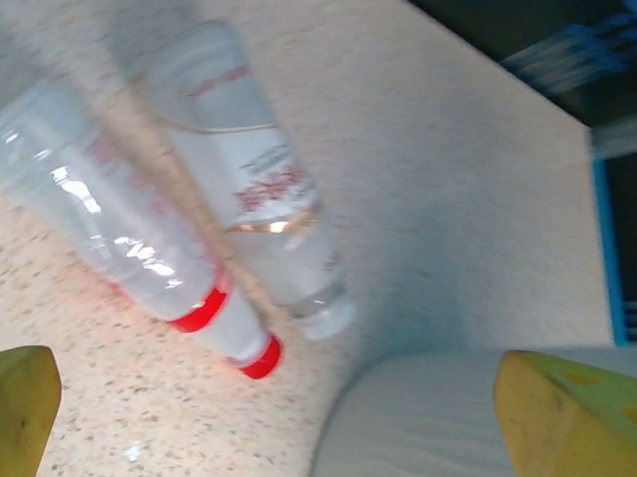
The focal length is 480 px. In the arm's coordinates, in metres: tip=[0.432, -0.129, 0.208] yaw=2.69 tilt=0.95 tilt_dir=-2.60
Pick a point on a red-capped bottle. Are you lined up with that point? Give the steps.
Red-capped bottle: pixel (127, 227)
Where the gripper would land, going straight down: (43, 349)
Error right in the image: about 0.018 m
Error up in the image: about 0.057 m
Image right, in the arm's axes = (cos(yaw), sin(yaw)) = (cos(2.69), sin(2.69)) = (-0.900, 0.436)
Image up, in the arm's axes = (-sin(yaw), cos(yaw)) = (-0.436, -0.900)
Move = error right * image right + error up * image up = 0.018 * (-0.900, 0.436) + 0.057 * (-0.436, -0.900) = (-0.041, -0.043) m
Goal = tip + move = (0.432, -0.129) + (-0.041, -0.043) = (0.391, -0.172) m
Length of the move = sqrt((-0.041)^2 + (-0.043)^2) = 0.059 m
Lined up (within 0.02 m)? 0.059 >= 0.02, so no
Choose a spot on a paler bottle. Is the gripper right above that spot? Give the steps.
Paler bottle: pixel (256, 194)
Where the gripper would land, going straight down: (43, 349)
Error right in the image: about 0.087 m
Error up in the image: about 0.083 m
Image right, in the arm's axes = (cos(yaw), sin(yaw)) = (cos(2.69), sin(2.69)) = (-0.900, 0.436)
Image up, in the arm's axes = (-sin(yaw), cos(yaw)) = (-0.436, -0.900)
Move = error right * image right + error up * image up = 0.087 * (-0.900, 0.436) + 0.083 * (-0.436, -0.900) = (-0.114, -0.037) m
Goal = tip + move = (0.432, -0.129) + (-0.114, -0.037) = (0.318, -0.166) m
Length of the move = sqrt((-0.114)^2 + (-0.037)^2) = 0.120 m
Lined up (within 0.02 m)? 0.120 >= 0.02, so no
